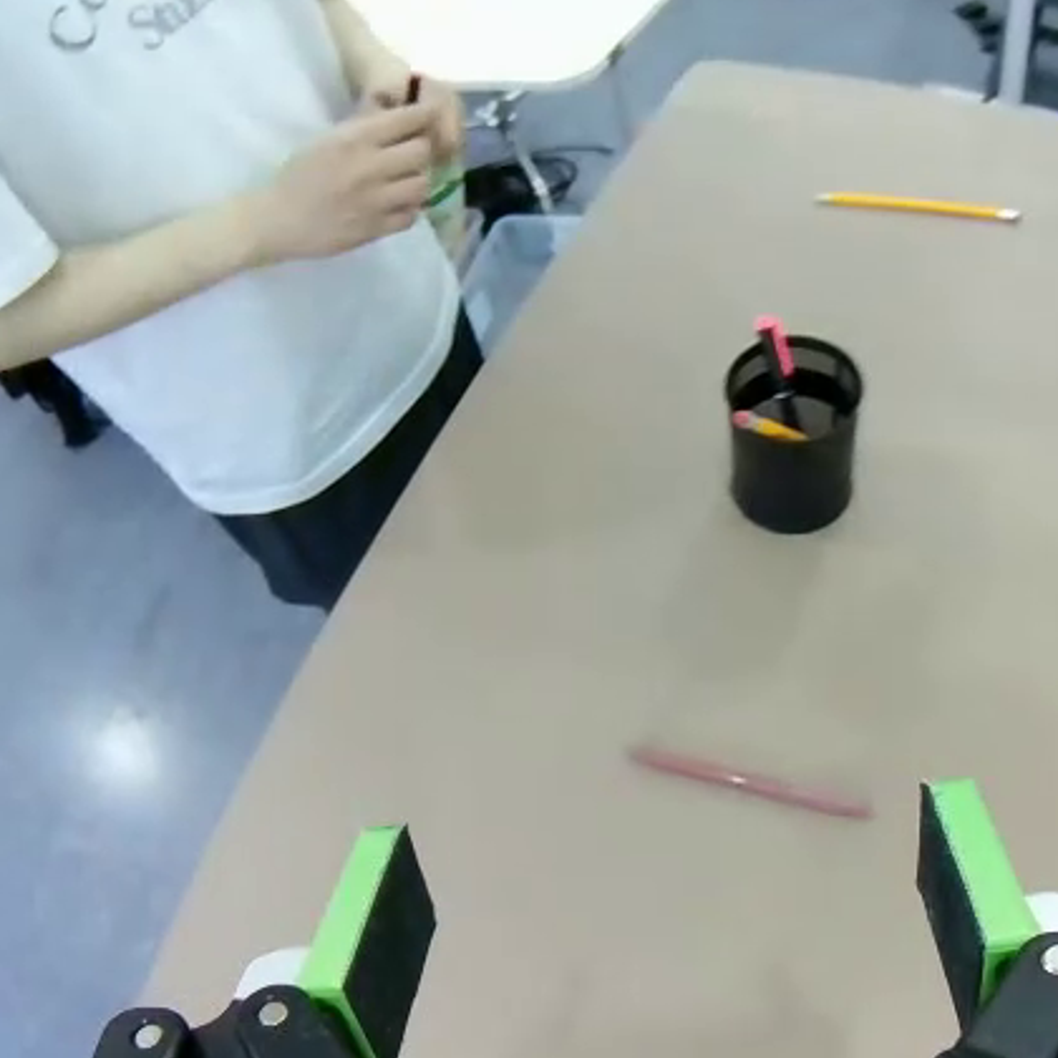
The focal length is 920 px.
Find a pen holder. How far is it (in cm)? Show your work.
Pixel: (789, 484)
Endpoints: (794, 336), (794, 532)
Span in the image = 532 − 336 = 196 px
Real span ≈ 12.5 cm
Distance from the camera = focal length × real span / span in the image = 920 × 12.5 / 196 = 58.7 cm
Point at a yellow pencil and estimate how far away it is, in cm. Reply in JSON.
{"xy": [830, 200], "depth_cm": 75.4}
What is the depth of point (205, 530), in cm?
186.0
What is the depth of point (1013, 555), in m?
0.567
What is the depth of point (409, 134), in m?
0.561
